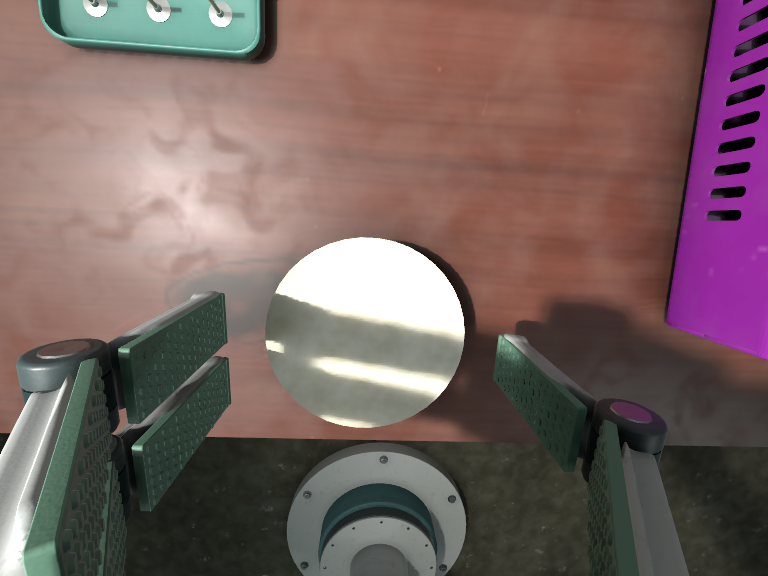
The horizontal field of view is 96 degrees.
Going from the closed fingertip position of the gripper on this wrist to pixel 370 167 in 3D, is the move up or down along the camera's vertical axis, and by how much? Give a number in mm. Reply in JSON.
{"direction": "up", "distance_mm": 108}

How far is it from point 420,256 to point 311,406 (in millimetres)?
111

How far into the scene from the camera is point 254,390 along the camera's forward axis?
23.2cm

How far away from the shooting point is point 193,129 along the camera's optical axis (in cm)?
20.0

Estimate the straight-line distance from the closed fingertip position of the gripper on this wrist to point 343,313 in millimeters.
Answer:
41

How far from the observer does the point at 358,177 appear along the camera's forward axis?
20.9cm

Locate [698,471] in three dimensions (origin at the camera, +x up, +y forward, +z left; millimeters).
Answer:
(-607, 1154, -1040)

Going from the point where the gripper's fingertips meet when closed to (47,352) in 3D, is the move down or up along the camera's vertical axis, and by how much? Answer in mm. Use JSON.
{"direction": "up", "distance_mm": 18}

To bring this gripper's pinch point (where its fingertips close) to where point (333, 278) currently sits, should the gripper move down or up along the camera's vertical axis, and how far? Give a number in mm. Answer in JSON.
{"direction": "up", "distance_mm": 42}

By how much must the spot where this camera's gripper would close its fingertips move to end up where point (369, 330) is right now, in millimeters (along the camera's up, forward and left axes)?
(11, 35, -1)

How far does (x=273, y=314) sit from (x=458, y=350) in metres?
0.110

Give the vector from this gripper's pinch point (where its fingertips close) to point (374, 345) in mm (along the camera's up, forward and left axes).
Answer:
(2, 37, -4)

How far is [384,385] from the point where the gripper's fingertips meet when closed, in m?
0.048

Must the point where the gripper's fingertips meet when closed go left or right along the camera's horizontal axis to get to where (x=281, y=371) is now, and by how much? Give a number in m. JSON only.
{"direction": "left", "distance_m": 0.051}

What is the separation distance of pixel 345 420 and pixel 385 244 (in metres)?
0.110

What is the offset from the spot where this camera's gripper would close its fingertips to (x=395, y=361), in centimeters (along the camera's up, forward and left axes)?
(-0.8, 3.8, -1.6)

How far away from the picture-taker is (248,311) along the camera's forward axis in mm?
222

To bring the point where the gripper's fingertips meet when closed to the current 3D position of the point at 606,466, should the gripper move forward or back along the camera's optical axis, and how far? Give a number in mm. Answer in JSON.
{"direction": "back", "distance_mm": 80}

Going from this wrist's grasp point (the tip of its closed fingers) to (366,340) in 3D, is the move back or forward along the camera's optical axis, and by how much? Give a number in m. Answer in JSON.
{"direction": "forward", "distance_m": 0.037}

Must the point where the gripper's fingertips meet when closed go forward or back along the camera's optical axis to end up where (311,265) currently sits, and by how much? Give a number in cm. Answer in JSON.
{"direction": "forward", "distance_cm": 2.4}
